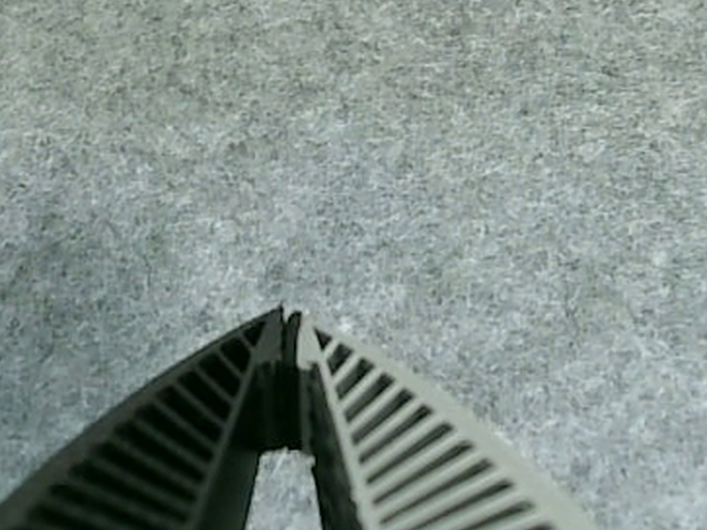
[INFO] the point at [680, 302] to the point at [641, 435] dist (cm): 3
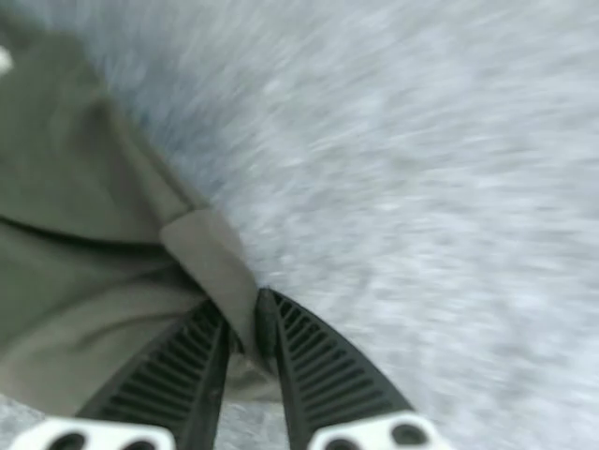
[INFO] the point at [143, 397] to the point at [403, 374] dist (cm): 12
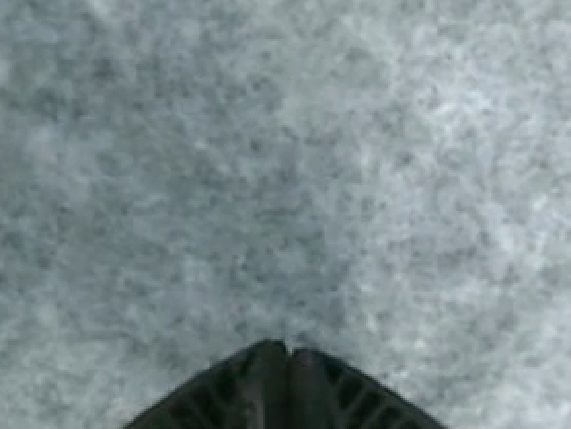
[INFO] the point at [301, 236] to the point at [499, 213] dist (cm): 3
